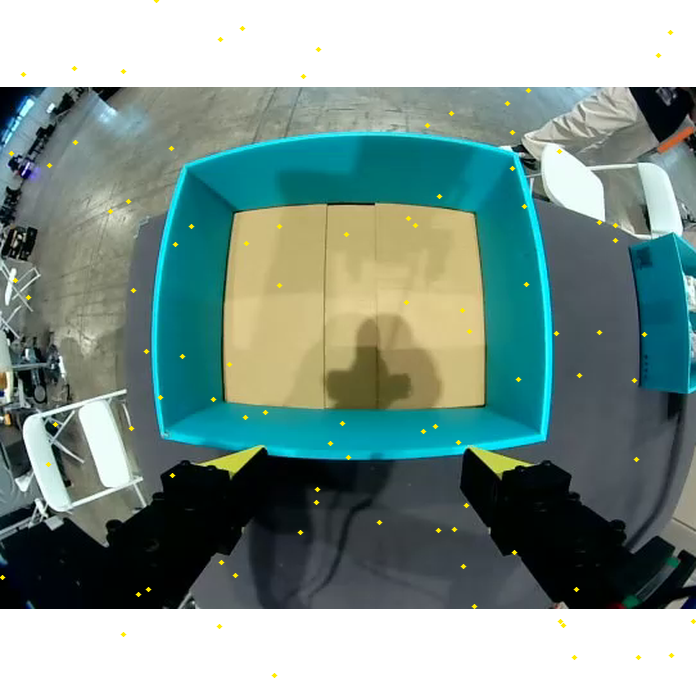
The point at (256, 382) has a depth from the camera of 346 millimeters.
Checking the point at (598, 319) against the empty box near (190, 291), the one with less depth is the empty box near (190, 291).
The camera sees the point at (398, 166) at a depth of 249 millimeters.
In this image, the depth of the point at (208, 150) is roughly 1201 millimeters.
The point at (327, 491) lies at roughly 344 millimeters from the camera.
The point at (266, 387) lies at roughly 345 millimeters from the camera.
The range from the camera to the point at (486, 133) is 1102 millimeters.
